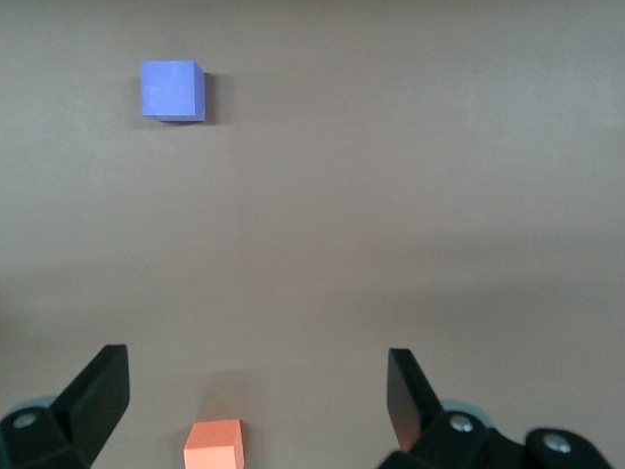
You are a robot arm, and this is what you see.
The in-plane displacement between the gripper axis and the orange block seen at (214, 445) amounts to 77 millimetres to the left and 277 millimetres down.
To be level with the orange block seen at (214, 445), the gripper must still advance 330 millimetres.
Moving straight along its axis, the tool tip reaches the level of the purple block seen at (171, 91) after 340 millimetres.
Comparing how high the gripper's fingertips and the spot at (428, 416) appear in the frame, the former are higher.
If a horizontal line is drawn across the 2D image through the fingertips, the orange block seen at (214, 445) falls below it.
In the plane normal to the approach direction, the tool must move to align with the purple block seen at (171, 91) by 118 millimetres to the left and 137 millimetres up.
